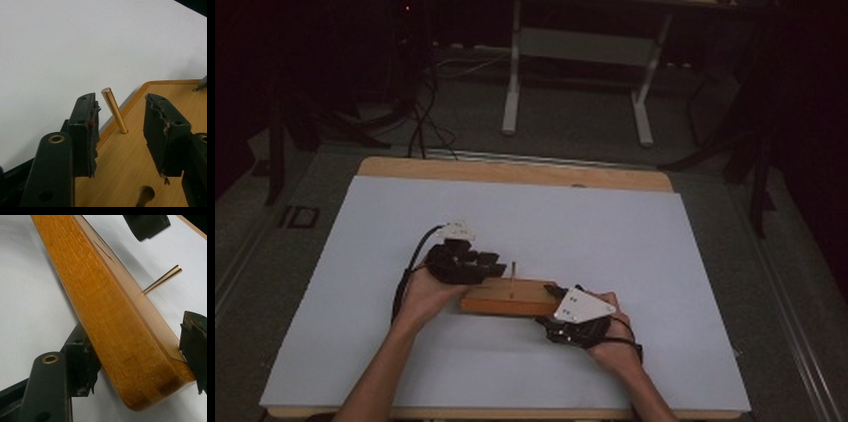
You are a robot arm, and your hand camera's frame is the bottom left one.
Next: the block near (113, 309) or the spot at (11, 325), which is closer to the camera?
The nearer one is the block near (113, 309).

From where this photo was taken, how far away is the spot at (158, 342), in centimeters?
The depth is 6.7 cm.

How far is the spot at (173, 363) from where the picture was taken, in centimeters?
The spot at (173, 363) sits about 6.5 cm away.

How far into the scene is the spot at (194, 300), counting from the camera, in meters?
About 0.231 m from the camera.

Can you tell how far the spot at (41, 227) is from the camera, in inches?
The spot at (41, 227) sits about 4.7 in away.

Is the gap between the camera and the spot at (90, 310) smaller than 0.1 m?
yes

